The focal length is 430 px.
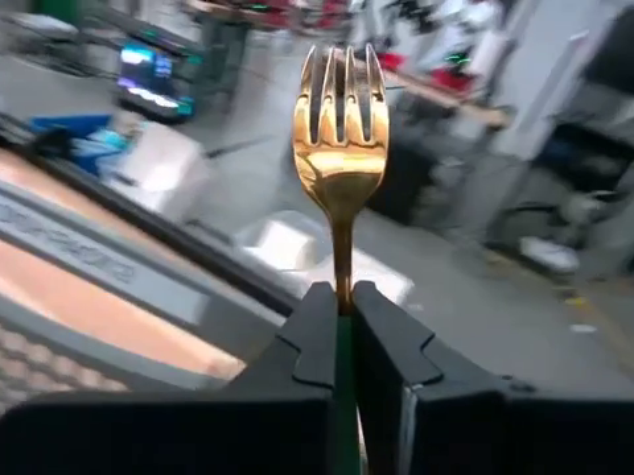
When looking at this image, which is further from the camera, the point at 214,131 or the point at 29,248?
the point at 214,131

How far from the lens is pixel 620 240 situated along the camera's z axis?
378.0 cm

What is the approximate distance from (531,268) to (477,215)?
67.8 cm

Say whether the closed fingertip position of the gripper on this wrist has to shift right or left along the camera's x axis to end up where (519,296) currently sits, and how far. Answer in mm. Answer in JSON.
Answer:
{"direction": "right", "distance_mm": 1255}

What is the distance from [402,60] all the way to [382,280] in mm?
2020

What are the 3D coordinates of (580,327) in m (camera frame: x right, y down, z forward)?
(1.592, 0.548, 2.650)

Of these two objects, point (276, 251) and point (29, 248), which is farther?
point (276, 251)

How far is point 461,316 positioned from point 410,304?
0.313 meters

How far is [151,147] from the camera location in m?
1.990

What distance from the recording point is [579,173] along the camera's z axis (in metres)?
3.477

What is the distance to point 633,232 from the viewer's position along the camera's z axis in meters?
3.707

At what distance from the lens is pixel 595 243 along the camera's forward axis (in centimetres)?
390.2

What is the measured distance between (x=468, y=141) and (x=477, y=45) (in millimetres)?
709

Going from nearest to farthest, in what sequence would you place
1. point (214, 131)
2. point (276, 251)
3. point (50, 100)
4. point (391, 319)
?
point (391, 319) → point (276, 251) → point (50, 100) → point (214, 131)

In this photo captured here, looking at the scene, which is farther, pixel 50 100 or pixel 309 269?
pixel 50 100

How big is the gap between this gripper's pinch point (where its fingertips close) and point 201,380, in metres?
0.076

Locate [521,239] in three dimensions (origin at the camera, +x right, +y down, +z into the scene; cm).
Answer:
(151.6, 1.5, 324.9)

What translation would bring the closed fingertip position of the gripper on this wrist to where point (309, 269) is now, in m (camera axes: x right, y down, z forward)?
(-0.038, 0.115, 1.657)

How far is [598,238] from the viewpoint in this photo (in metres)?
3.892

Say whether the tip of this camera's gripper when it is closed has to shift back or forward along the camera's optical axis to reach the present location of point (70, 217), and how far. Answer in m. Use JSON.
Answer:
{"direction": "forward", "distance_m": 0.026}

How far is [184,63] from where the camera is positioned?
10.223ft

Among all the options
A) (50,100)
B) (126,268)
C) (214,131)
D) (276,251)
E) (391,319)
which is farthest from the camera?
(214,131)

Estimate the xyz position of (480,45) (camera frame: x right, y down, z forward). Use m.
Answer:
(1.045, -1.235, 2.776)

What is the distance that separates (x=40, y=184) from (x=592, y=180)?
3.887m

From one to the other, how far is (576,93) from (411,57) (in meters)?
1.110

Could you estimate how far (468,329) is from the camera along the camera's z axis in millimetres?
2226

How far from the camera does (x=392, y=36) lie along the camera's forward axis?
3163 millimetres
